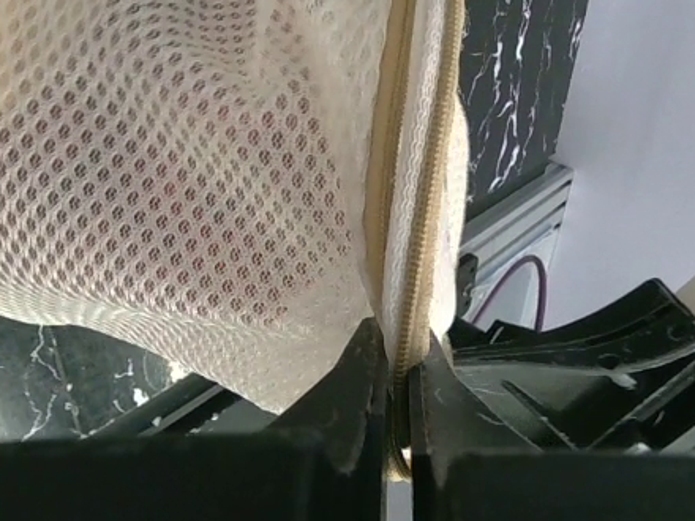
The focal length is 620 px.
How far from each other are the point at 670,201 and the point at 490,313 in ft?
0.76

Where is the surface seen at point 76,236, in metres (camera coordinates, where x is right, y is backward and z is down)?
(-0.066, -0.159, -0.006)

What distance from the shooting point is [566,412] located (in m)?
0.27

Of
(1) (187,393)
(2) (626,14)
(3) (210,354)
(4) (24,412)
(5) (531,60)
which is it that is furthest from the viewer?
(2) (626,14)

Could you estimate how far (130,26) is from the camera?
150mm

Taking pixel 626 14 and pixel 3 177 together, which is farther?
pixel 626 14

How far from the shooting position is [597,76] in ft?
2.05

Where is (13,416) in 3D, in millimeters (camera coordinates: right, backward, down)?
(-149, -293, 70)

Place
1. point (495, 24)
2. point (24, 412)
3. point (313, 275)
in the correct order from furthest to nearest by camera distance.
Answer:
point (495, 24), point (24, 412), point (313, 275)

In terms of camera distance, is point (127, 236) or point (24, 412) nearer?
point (127, 236)

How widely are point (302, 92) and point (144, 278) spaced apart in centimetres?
6.1

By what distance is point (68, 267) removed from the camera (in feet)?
0.53

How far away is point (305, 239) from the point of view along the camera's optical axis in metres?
0.15

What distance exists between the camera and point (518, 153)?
574 millimetres

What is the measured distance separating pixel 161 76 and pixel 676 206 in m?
0.63

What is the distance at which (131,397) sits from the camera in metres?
0.34

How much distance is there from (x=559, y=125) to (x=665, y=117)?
0.352ft

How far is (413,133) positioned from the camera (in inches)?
4.28

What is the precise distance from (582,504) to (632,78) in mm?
667

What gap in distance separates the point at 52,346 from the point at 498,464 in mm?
296

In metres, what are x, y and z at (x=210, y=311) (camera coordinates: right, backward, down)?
(-0.034, -0.158, 0.013)

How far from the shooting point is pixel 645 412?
10.10 inches
